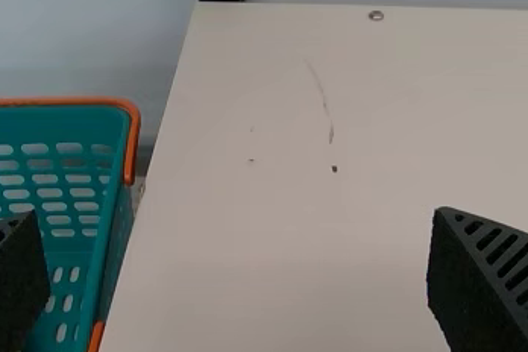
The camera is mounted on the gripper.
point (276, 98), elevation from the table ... 0 millimeters
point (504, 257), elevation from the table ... 202 millimeters
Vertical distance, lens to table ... 285 millimeters
